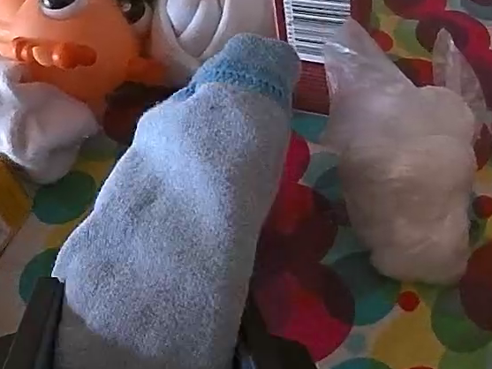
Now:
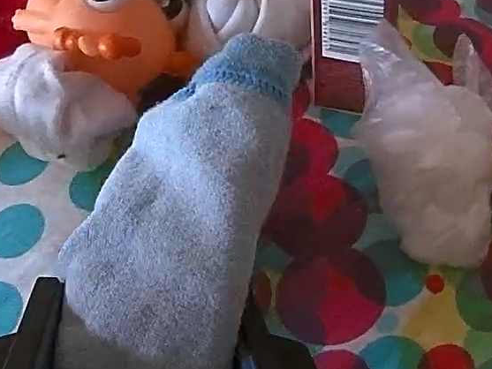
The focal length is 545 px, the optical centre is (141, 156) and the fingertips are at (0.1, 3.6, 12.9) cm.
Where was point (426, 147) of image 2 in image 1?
[396, 154]
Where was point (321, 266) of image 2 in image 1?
[286, 281]
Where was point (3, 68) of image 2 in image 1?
out of view
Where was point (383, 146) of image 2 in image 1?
[351, 153]
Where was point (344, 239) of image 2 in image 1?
[311, 253]
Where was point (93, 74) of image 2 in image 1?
[50, 84]
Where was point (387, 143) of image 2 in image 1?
[354, 150]
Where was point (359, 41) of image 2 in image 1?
[324, 42]
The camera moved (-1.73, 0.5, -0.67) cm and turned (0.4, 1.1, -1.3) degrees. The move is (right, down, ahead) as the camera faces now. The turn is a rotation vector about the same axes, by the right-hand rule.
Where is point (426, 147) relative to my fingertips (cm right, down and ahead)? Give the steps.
Same point in image 1: (396, 154)
Lens distortion: too large to triangulate
Estimated depth ≈ 14.3 cm
Right of the camera ≈ 8.3 cm
Down from the camera ≈ -0.3 cm
From the fingertips = (right, down, depth) - fingertips = (8.3, -0.3, 14.3) - (0.1, 3.6, 12.9) = (8.2, -3.9, 1.4) cm
Is that point where the fingertips would close? no
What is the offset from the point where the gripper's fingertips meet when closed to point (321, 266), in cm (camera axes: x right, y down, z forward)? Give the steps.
Same point in image 1: (286, 281)
Lens distortion: too large to triangulate
Estimated depth ≈ 16.3 cm
Right of the camera ≈ 5.7 cm
Down from the camera ≈ 3.5 cm
From the fingertips = (right, down, depth) - fingertips = (5.7, 3.5, 16.3) - (0.1, 3.6, 12.9) = (5.6, -0.1, 3.4) cm
Is that point where the fingertips would close? no
